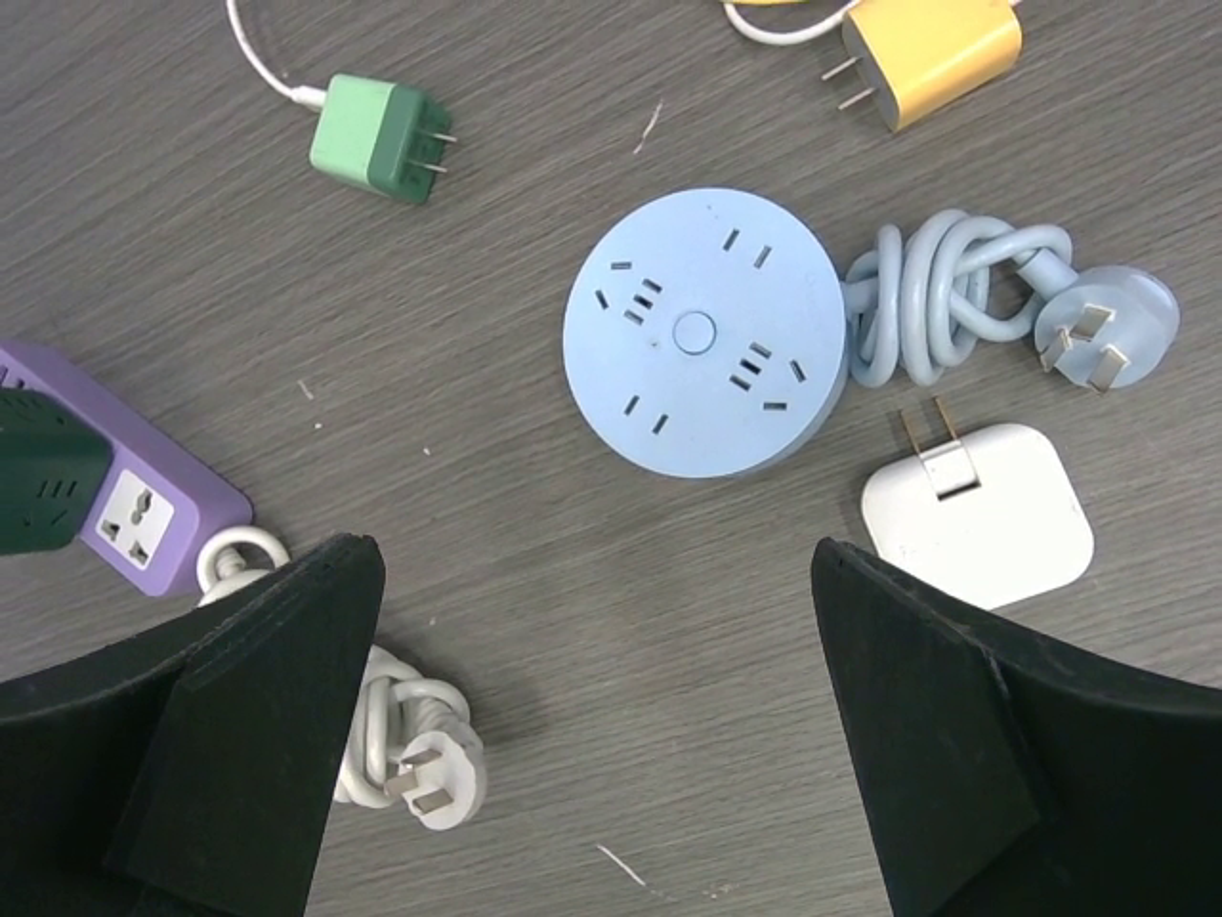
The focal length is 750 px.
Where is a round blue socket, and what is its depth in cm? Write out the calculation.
Pixel: (707, 333)
Edges: (705, 190), (705, 476)
Size in pixels = 476 − 190 = 286 px
Real size ≈ 9.8 cm
Distance from the camera = focal length × real size ÷ size in pixels = 750 × 9.8 ÷ 286 = 25.7 cm
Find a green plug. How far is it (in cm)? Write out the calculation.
Pixel: (379, 138)
Edges: (318, 119), (442, 154)
Size in pixels = √((442 − 318)² + (154 − 119)²) = 129 px
Real size ≈ 5.1 cm
Distance from the camera = focal length × real size ÷ size in pixels = 750 × 5.1 ÷ 129 = 29.7 cm
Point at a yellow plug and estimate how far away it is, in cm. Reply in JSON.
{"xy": [919, 52], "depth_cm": 24.2}
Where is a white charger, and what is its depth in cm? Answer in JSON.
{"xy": [978, 514], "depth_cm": 24.8}
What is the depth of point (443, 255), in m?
0.32
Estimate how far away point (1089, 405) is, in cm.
25.3
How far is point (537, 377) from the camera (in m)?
0.31
